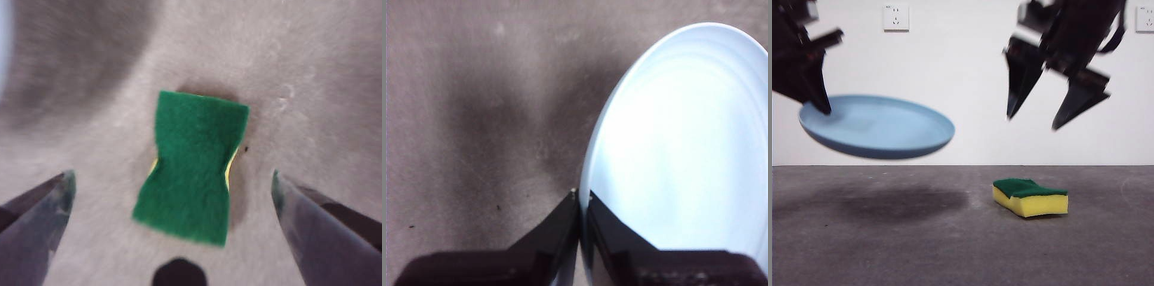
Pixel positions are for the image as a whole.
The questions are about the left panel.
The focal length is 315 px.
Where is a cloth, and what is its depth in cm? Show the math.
Pixel: (193, 168)
Opposite edges: (177, 236), (208, 96)
Span in the image = √((208 - 177)² + (236 - 96)²) = 143 px
Actual span ≈ 10.2 cm
Depth = focal length × actual span / span in the image = 315 × 10.2 / 143 = 22.5 cm
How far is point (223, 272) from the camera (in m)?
0.24
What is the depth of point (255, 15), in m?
0.27
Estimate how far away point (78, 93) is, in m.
0.28
